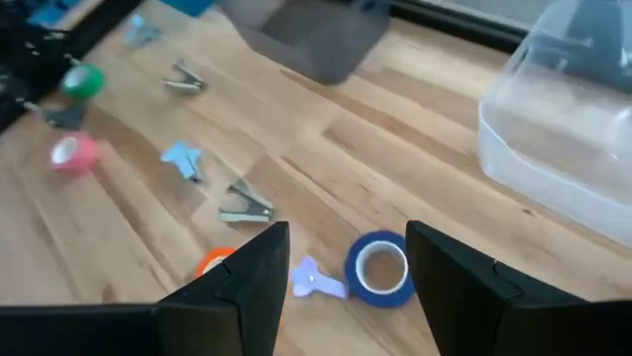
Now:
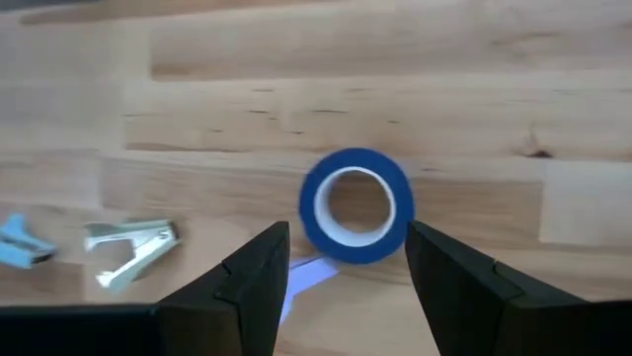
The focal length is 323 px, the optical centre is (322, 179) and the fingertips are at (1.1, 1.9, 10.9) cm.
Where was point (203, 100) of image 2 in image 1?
[339, 162]
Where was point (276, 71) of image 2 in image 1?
[389, 175]
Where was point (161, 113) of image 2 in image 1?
[313, 153]
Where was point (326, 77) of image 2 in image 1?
[413, 194]
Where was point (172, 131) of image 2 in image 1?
[311, 165]
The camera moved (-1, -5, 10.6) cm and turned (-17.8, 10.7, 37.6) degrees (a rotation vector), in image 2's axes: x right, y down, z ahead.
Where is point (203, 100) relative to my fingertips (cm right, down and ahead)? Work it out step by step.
In image 1: (339, 162)
Lens distortion: small
Without the rotation = (339, 162) rotated by (17.8, -10.7, -37.6) degrees = (232, 75)
Disparity in x = 232 - 203 = 29 px
Pixels from centre = 232 - 322 = -90 px
Depth = (focal length × move right - pixels from centre × move ahead) / disparity = (323 × (-1) - (-90) × 10.6) / 29 = (-323 - (-954)) / 29 = 631 / 29 = 21.8 cm
Right of the camera = (x - centre x) × depth / focal length = (203 - 322) × 21.8 / 323 = -8.0 cm
Down from the camera = (y - centre y) × depth / focal length = (100 - 179) × 21.8 / 323 = -5.3 cm
Offset = (right, down, depth) - fingertips = (-8.0, -5.3, 21.8) - (1.1, 1.9, 10.9) = (-9.1, -7.2, 10.9) cm
Between the fingers? no
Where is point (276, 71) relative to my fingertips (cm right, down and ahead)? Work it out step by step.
In image 1: (389, 175)
Lens distortion: small
Without the rotation = (389, 175) rotated by (17.8, -10.7, -37.6) degrees = (284, 55)
Disparity in y = 55 - 71 = -16 px
Pixels from centre = 55 - 179 = -124 px
Depth = (focal length × move down - pixels from centre × move ahead) / disparity = (323 × (-5) - (-124) × 10.6) / (-16) = (-1615 - (-1314.4)) / (-16) = -300.6 / (-16) = 18.8 cm
Right of the camera = (x - centre x) × depth / focal length = (276 - 322) × 18.8 / 323 = -2.7 cm
Down from the camera = (y - centre y) × depth / focal length = (71 - 179) × 18.8 / 323 = -6.3 cm
Offset = (right, down, depth) - fingertips = (-2.7, -6.3, 18.8) - (1.1, 1.9, 10.9) = (-3.8, -8.2, 7.9) cm
Between the fingers? no
